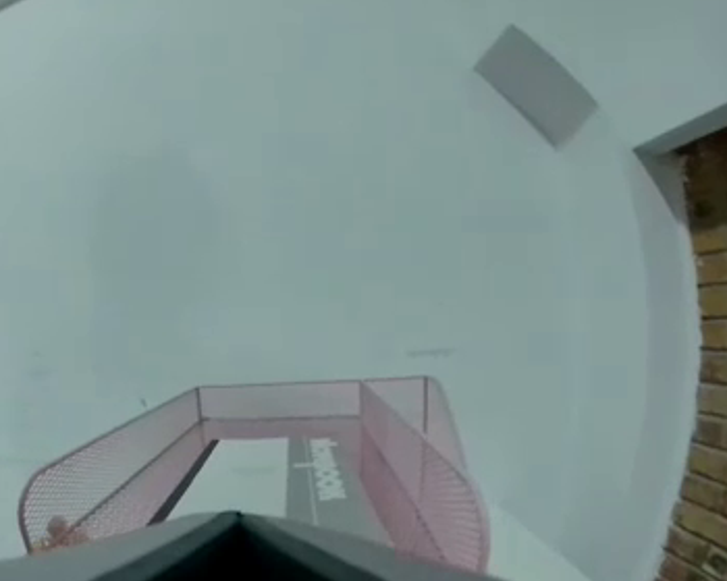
* **sensor-to-pixel (512, 223) distance:** 584 millimetres
* **pixel (543, 345) distance to camera:** 574 millimetres
* **farther one between pixel (169, 457) and pixel (352, 266):** pixel (352, 266)
* **pixel (129, 117) observed depth:** 422 millimetres
* **direct distance pixel (512, 223)–pixel (397, 262):** 240 millimetres
* **distance camera to pixel (397, 262):** 509 millimetres
* **sensor-to-pixel (15, 447) distance:** 272 millimetres
